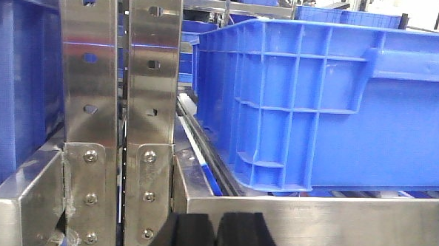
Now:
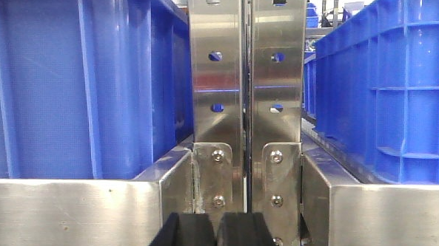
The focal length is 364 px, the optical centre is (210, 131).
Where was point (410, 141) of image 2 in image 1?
[261, 151]
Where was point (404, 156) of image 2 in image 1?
[255, 164]
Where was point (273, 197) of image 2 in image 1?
[146, 193]
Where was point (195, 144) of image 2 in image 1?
[66, 144]
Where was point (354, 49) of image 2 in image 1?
[227, 55]
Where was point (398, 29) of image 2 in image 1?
[257, 55]
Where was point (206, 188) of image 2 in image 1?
[78, 187]
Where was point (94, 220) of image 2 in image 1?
out of view
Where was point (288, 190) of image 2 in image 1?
[160, 187]
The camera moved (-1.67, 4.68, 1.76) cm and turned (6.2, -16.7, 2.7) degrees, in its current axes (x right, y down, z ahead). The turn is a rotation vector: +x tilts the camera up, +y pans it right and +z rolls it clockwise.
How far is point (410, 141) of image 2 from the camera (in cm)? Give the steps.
Same point in image 1: (261, 151)
Lens distortion: small
With the camera's turn undone = (261, 151) rotated by (-6.2, 16.7, -2.7) degrees = (381, 189)
Disparity in y = 189 - 141 = 48 px
Pixels from centre = 189 - 131 = 58 px
Depth = (focal length * move down - pixels from centre * move ahead) / disparity = (364 * 4.68 - 58 * 1.76) / 48 = (1703.52 - 102.08) / 48 = 1601.44 / 48 = 33.4 cm
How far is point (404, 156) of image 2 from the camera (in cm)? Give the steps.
Same point in image 1: (255, 164)
Lens distortion: small
With the camera's turn undone = (255, 164) rotated by (-6.2, 16.7, -2.7) degrees = (375, 204)
Disparity in y = 204 - 156 = 48 px
Pixels from centre = 204 - 131 = 73 px
Depth = (focal length * move down - pixels from centre * move ahead) / disparity = (364 * 4.68 - 73 * 1.76) / 48 = (1703.52 - 128.48) / 48 = 1575.04 / 48 = 32.8 cm
